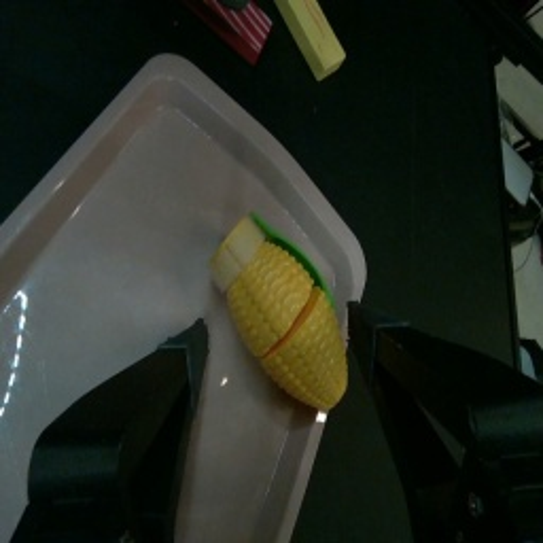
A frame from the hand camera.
- Give the depth of the spot at (54, 465) relative to the camera.
- 6.8 cm.
- How far away from the viewer does the spot at (505, 406) sit?
- 7.3 cm.
- depth from camera for the spot at (47, 488)
- 6.8 cm.
- Distance from camera: which is greater, the spot at (446, 486) or the spot at (64, 454)?
- The spot at (446, 486).
- Looking at this photo, what's the depth of the spot at (56, 476)?
- 6.8 cm.
